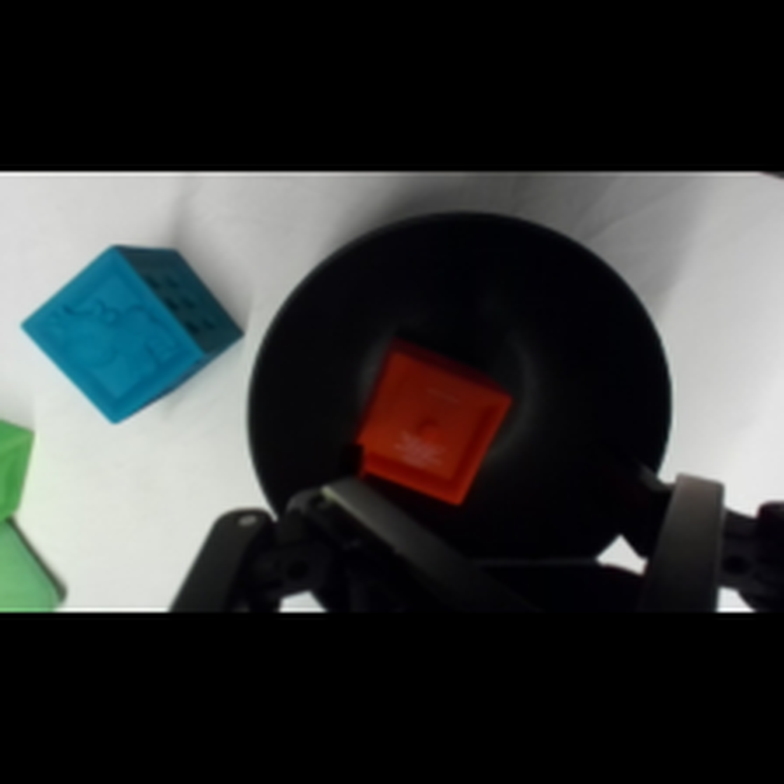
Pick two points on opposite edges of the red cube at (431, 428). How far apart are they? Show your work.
Real span ≈ 5.7 cm
Edge pixels: (371, 403), (484, 450)
Apparent span = √((484 - 371)² + (450 - 403)²) = 122 px
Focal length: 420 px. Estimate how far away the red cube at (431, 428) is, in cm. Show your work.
Depth = focal length · real span / apparent span = 420 · 5.7 / 122 = 19.6 cm
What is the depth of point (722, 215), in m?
0.214
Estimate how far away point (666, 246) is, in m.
0.218
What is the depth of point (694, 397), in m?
0.238
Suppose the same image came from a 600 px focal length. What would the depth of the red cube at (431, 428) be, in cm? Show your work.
Depth = focal length · real span / apparent span = 600 · 5.7 / 122 = 28.0 cm
